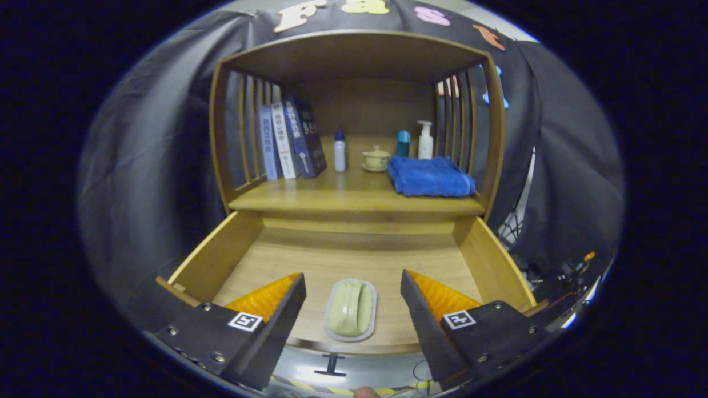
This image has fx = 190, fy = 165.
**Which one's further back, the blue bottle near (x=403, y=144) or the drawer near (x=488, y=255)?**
The blue bottle is further.

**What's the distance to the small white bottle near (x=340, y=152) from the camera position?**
52.8 cm.

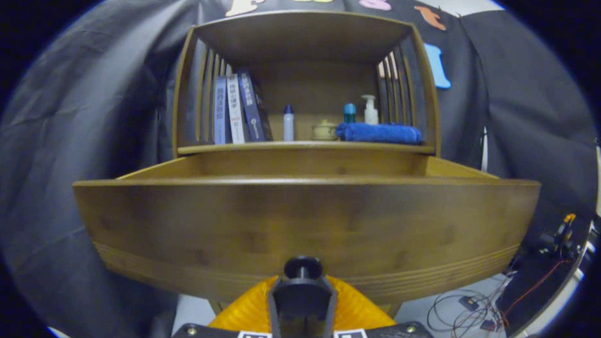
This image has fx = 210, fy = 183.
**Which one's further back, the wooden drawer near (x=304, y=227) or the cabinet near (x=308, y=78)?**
The cabinet is further.

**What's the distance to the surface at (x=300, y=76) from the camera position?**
69.5 cm.

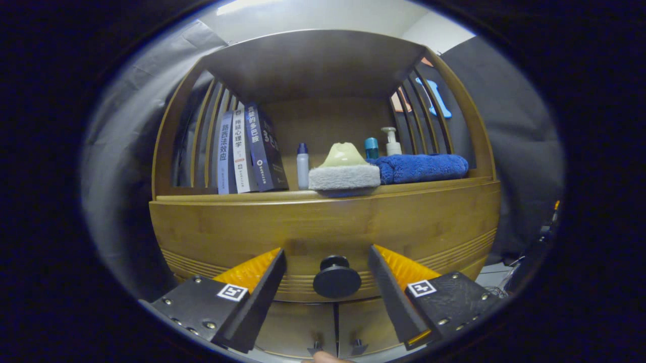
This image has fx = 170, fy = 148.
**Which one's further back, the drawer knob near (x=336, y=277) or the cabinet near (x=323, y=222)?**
The cabinet is further.

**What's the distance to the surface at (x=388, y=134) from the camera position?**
43.3 cm.

